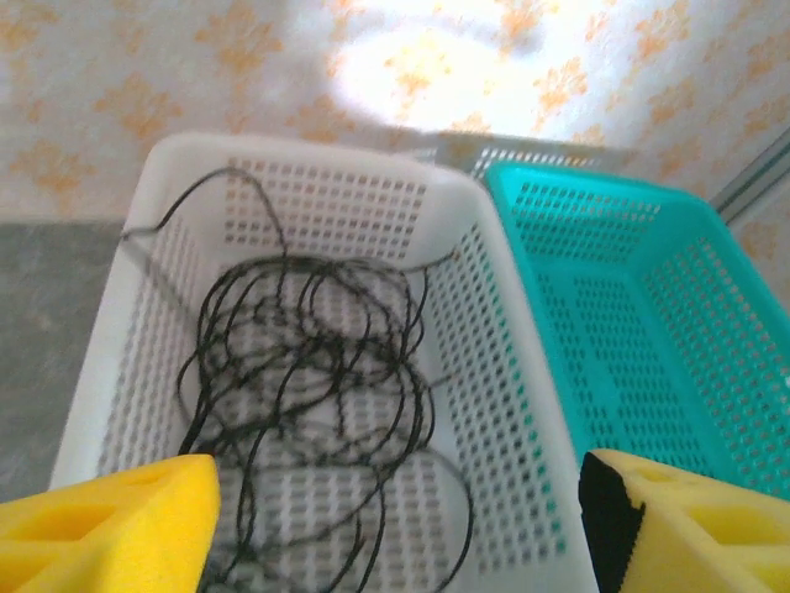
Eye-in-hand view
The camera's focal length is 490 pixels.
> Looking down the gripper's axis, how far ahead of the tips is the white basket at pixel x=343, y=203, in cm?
33.7 cm
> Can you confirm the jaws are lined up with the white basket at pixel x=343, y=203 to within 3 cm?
no
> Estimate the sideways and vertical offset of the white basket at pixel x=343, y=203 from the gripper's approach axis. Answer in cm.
4.5 cm left, then 3.6 cm down
